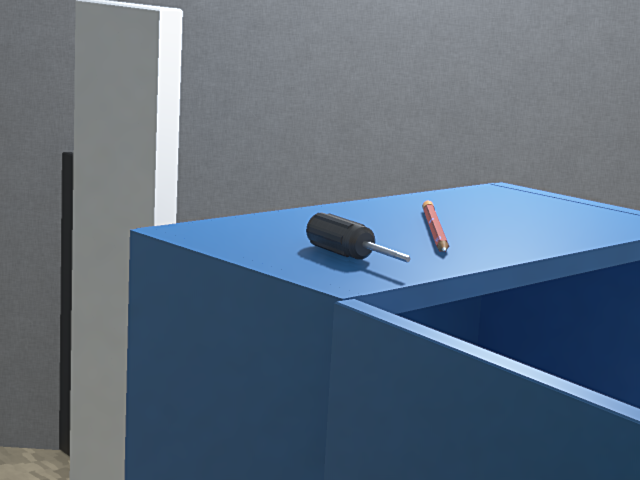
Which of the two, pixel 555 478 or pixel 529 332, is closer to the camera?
pixel 555 478

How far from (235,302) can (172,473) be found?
0.141m

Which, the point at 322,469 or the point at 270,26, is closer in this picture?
the point at 322,469

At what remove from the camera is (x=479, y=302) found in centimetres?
110.9

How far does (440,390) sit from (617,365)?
429 millimetres

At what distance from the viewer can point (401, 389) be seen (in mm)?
649

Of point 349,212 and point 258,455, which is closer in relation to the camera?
point 258,455

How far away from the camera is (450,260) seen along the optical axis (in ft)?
2.619

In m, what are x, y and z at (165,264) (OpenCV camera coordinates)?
(-0.099, 0.016, 0.808)

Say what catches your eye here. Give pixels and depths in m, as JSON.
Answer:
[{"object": "screwdriver", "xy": [346, 237], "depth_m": 0.778}]

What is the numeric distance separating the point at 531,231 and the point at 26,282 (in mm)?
2995

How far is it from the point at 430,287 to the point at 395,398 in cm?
10.8

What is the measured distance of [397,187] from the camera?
11.902ft

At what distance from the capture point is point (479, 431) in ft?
1.986

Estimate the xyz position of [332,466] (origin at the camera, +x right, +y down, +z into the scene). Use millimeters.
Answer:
(7, 126, 702)

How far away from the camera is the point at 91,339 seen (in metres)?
2.901

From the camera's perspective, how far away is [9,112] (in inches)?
142.05

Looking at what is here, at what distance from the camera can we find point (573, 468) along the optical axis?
559mm
